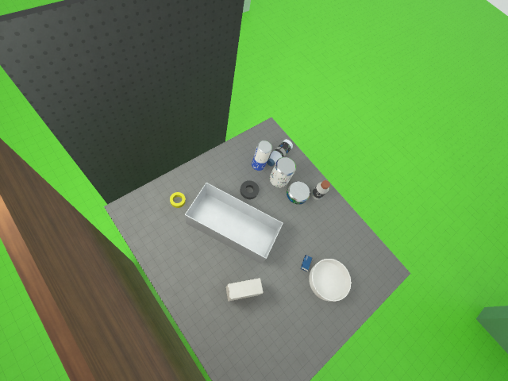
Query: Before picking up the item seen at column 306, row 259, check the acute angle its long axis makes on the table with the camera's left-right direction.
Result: 67°
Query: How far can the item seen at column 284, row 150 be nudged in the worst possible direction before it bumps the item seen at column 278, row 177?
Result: 1.6 centimetres
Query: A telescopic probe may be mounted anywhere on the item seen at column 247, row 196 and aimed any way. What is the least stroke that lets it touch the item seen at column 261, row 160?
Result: 5.8 centimetres
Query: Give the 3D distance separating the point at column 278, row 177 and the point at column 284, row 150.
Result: 14.6 centimetres
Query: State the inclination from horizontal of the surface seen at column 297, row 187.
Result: 0°
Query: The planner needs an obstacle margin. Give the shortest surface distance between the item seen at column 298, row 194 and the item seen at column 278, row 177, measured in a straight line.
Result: 1.1 centimetres
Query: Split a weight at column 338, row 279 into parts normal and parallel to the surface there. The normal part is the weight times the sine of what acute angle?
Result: 90°
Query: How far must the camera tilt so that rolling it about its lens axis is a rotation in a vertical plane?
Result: 63°
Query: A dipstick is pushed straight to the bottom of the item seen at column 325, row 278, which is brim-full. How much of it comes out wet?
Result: 3.3 centimetres
